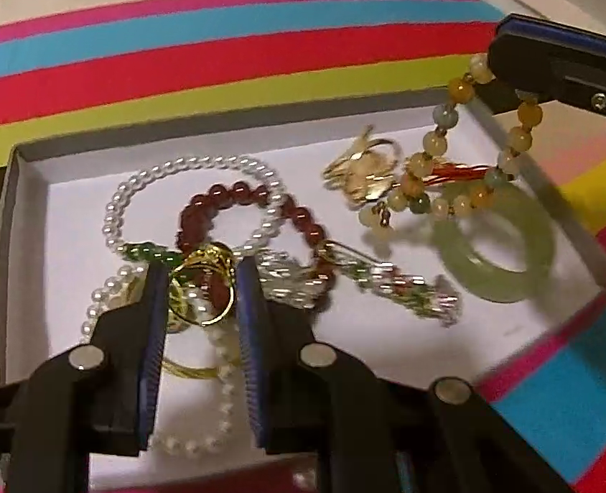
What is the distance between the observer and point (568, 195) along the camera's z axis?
11.34 inches

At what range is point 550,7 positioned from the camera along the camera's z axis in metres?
0.450

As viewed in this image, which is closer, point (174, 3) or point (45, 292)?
point (45, 292)

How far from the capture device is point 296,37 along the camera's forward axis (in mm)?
359

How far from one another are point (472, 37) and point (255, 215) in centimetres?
36.5

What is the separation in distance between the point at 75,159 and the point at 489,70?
19.9 cm

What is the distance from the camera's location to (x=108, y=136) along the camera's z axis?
20.7 cm

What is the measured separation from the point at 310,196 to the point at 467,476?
19.1 cm

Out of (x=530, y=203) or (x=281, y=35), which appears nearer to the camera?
(x=530, y=203)

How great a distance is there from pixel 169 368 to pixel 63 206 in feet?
0.348

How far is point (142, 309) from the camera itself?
97 mm

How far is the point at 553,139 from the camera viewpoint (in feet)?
1.083

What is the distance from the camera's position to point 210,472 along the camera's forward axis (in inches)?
5.89

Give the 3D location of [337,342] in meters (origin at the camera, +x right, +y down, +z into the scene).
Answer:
(0.016, 0.042, 0.192)

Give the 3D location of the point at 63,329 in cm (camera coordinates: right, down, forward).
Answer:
(-9.9, 3.9, 16.8)

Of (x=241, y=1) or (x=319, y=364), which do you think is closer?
(x=319, y=364)

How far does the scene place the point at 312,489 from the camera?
0.507 feet
